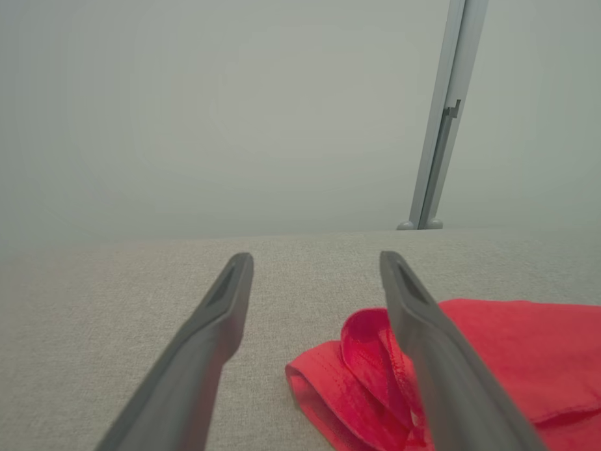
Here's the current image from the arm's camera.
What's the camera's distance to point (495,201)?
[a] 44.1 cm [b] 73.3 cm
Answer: b
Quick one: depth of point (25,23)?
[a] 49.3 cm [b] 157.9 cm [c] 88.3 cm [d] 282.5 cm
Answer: a
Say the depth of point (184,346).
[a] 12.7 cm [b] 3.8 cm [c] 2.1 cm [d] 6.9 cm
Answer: d
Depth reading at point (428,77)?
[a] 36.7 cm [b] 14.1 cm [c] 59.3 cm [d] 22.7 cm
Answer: c
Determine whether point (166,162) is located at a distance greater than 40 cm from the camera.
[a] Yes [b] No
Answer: a
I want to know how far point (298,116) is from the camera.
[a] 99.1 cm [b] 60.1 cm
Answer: b
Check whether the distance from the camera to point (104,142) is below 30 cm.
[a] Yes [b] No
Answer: b
